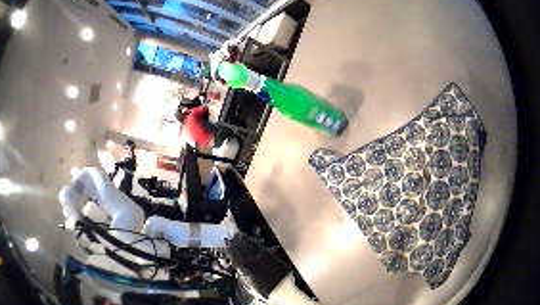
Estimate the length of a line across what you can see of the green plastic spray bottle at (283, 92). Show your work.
Real size ≈ 4.7 cm
Endpoints: (276, 108), (288, 84)
Size in pixels = √((288 − 276)² + (108 − 84)²) = 27 px
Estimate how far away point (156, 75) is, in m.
5.142
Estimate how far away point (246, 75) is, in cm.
20.4
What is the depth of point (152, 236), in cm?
34.7
